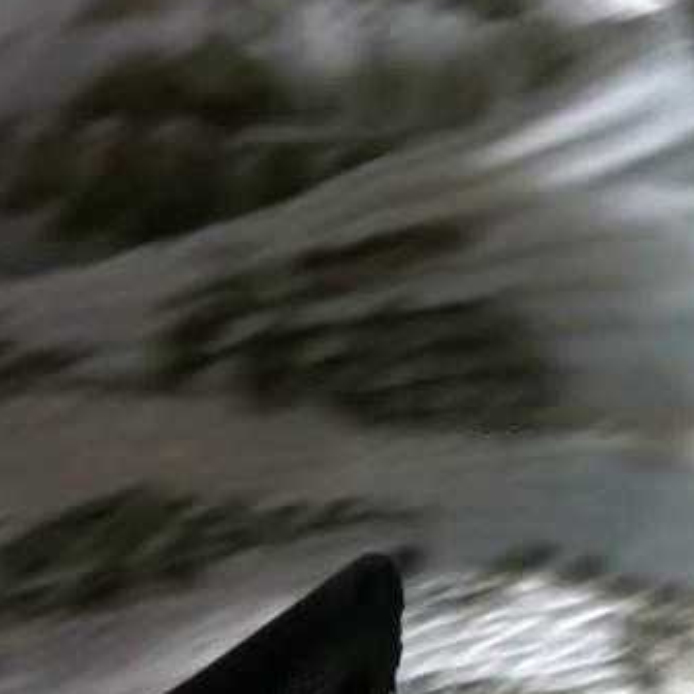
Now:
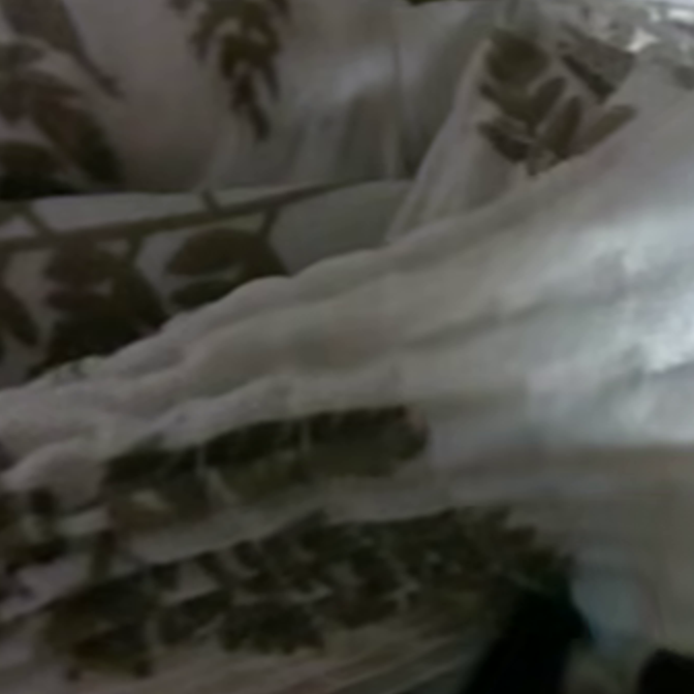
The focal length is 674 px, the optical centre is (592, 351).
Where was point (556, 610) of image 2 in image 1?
on the gripper
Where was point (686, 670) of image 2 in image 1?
on the gripper
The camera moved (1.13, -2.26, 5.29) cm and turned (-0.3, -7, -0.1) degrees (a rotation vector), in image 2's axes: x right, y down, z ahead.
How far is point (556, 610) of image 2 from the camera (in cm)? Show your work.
Same point in image 1: it moves with the camera, so can't triangulate
Depth by eye ≈ 7.6 cm
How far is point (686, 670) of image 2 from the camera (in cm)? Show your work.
Same point in image 1: it moves with the camera, so can't triangulate
Depth by eye ≈ 6.2 cm
